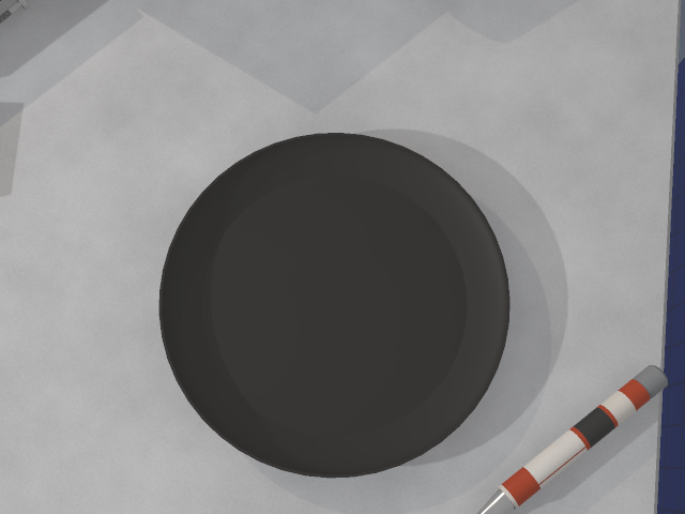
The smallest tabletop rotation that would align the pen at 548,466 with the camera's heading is 53 degrees.
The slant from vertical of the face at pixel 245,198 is 72 degrees.
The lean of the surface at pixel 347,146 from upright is 59 degrees.
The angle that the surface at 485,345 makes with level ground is 24 degrees.
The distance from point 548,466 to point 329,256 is 12.1 cm.
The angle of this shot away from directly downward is 14 degrees.
